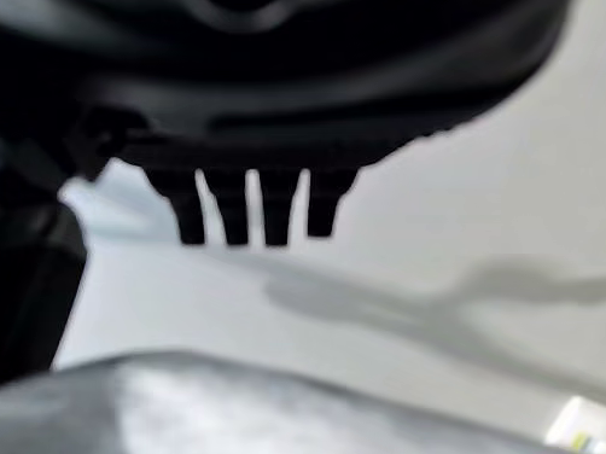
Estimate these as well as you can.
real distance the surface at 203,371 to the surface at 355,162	2.2 in
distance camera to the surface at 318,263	13.8 in
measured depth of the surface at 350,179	4.0 in
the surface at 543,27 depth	2.7 in
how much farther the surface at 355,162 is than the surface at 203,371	1.2 in
